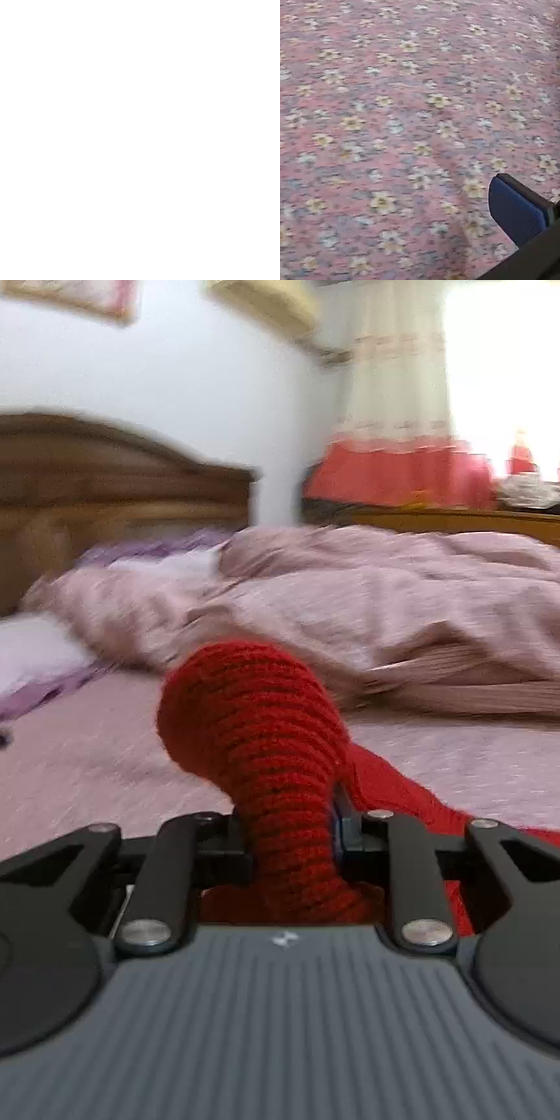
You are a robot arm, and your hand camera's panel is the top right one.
<question>How far away does pixel [350, 28] sit from the point where this was shot? Reply in plain English.</question>
<answer>Close to 0.237 m.</answer>
<question>does the pink flowered bedsheet at pixel [350, 10] sit closer to the lens than pixel [443, 173] does
Reply YES or NO.</question>
<answer>NO</answer>
<question>Measure the pink flowered bedsheet at pixel [350, 10] to pixel [380, 265], straight line. Reply in plain English.</question>
<answer>About 0.166 m, straight-line.</answer>
<question>What depth does the camera see pixel [428, 50] at? Reply in plain English.</question>
<answer>Looks like 0.238 m.</answer>
